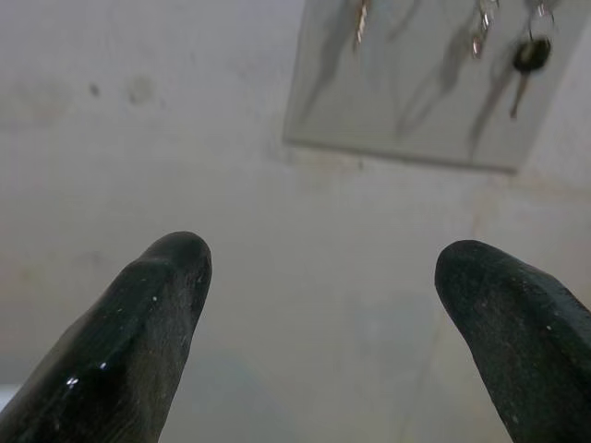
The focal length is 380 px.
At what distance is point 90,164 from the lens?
39.4 cm

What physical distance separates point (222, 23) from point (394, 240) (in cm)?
32.2

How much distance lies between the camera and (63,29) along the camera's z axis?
337 millimetres

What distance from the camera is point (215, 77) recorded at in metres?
0.373

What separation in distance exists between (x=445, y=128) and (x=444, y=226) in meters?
0.133

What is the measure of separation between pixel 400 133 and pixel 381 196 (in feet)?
0.258

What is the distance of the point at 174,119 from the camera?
0.385m

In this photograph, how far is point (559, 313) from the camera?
0.216 feet

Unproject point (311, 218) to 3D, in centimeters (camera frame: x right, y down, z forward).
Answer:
(1.5, -0.2, 45.7)

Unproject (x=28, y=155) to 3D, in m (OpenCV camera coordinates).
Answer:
(-0.280, -0.067, 0.381)

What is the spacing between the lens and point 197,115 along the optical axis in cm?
38.7

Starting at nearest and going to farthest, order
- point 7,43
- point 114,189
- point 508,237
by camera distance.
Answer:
point 7,43
point 114,189
point 508,237

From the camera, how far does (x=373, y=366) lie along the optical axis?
0.593 meters

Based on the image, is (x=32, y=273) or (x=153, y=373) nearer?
(x=153, y=373)

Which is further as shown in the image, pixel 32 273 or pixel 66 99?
pixel 32 273

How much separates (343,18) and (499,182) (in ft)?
0.922

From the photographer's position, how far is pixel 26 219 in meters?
0.409

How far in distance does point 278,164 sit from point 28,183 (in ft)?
0.880

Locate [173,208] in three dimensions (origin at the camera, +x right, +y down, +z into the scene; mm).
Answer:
(-145, -14, 428)

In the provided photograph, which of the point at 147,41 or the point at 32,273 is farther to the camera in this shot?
the point at 32,273

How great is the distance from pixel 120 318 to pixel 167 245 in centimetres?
3.2

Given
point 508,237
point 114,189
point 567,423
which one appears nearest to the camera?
point 567,423

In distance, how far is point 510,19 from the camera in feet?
1.237
